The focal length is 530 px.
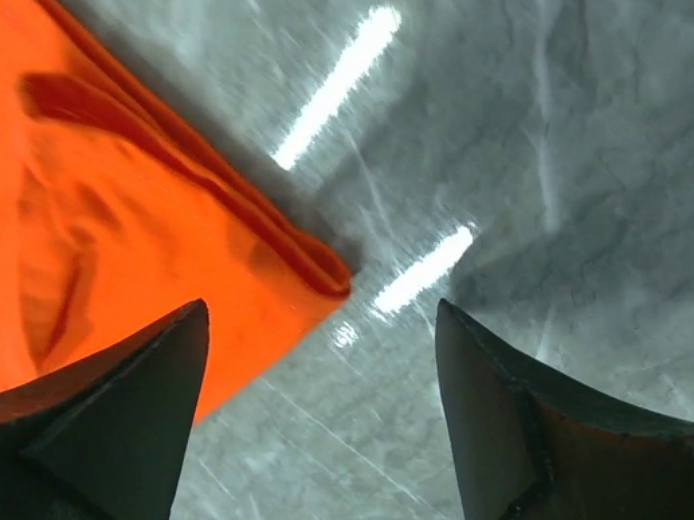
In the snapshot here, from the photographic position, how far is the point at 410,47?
12.0 cm

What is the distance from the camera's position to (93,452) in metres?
0.080

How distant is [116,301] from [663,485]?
0.183 meters

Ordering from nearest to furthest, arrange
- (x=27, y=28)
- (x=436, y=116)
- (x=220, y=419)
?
(x=436, y=116), (x=27, y=28), (x=220, y=419)

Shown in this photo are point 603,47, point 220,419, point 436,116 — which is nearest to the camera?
point 603,47

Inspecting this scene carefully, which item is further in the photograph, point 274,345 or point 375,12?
point 274,345

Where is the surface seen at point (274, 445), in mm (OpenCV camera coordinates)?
(-31, 80, 229)

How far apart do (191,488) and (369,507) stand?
110mm

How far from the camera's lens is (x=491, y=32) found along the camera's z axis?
112 millimetres

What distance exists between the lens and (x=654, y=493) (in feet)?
0.166

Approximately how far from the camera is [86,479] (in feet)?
0.257

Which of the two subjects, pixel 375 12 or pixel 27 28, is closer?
pixel 375 12

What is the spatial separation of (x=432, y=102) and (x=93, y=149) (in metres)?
0.094

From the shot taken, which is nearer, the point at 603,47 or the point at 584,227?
the point at 603,47

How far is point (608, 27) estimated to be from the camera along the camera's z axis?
0.340ft

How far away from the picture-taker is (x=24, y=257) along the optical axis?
17.1cm

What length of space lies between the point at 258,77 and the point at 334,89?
0.022 m

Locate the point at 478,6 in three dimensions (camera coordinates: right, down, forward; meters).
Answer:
(0.028, -0.054, 0.110)

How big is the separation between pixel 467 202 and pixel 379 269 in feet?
0.116

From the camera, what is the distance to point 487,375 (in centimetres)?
9.5

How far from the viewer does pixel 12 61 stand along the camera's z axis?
158 millimetres

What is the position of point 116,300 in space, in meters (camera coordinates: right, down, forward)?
(-0.085, 0.015, 0.192)

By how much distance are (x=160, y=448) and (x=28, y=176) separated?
0.097m
